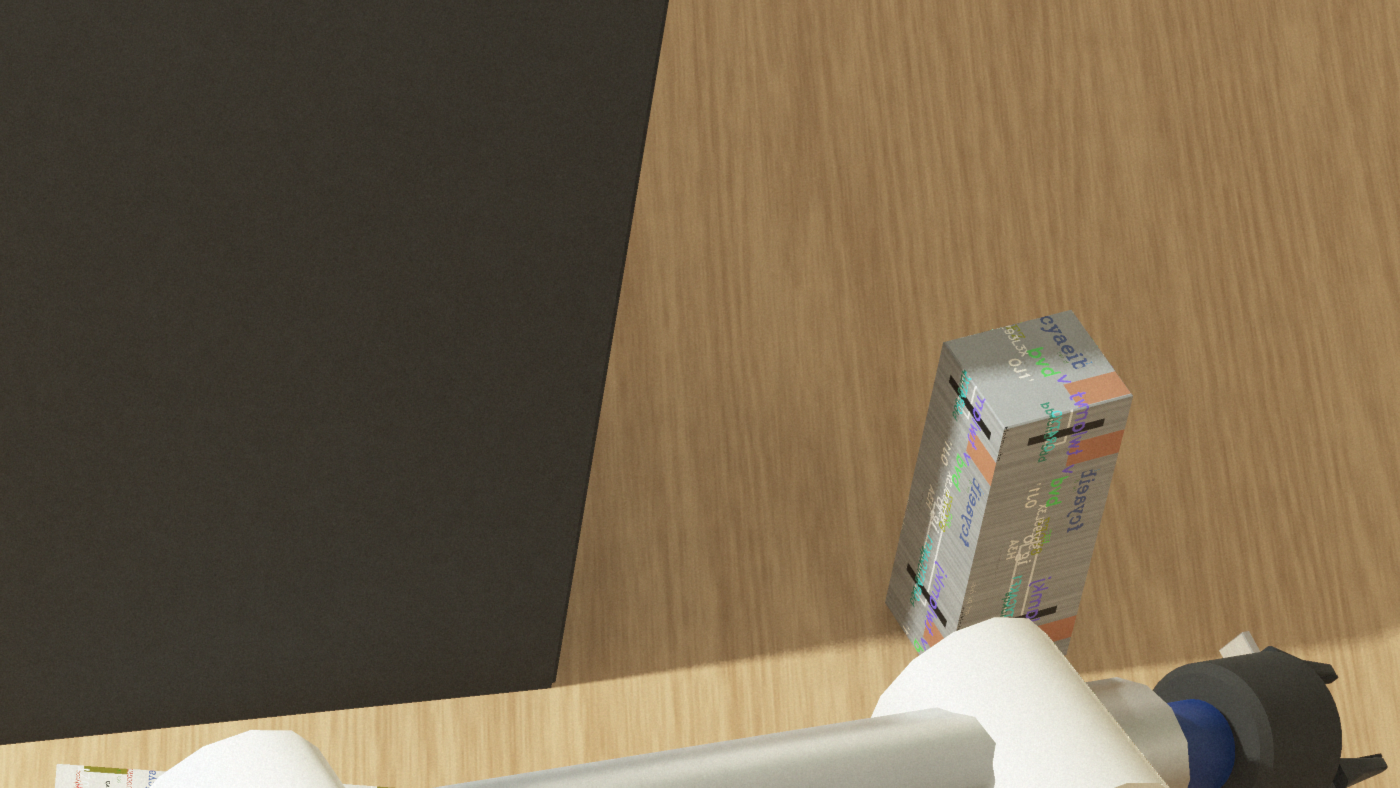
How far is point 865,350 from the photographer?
3028 millimetres

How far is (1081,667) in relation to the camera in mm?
2883

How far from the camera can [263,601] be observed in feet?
8.94

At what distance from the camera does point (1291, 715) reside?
8.072 ft

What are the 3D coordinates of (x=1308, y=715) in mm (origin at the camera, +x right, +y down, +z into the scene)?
(264, 140, 2469)

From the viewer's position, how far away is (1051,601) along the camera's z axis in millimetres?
2847

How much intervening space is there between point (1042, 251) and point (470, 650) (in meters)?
0.48

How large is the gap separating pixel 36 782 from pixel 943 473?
0.47 m

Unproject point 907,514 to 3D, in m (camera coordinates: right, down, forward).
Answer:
(0.104, 0.060, 2.848)

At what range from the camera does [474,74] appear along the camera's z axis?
2.51 m

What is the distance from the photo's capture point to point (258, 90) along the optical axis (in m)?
2.49

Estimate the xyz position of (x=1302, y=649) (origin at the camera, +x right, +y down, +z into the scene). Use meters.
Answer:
(0.309, 0.131, 2.912)

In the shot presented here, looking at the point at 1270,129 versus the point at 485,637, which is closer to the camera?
the point at 485,637

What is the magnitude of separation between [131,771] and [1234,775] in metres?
0.59

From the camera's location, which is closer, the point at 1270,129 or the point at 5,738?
the point at 5,738

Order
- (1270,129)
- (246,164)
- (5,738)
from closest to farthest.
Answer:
(246,164), (5,738), (1270,129)

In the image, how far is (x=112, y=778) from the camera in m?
2.75

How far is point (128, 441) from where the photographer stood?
2.62 m

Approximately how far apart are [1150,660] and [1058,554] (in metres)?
0.10

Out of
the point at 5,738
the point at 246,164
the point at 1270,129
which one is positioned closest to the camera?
the point at 246,164

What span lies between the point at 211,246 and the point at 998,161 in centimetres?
71.7

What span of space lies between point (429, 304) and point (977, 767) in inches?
16.46
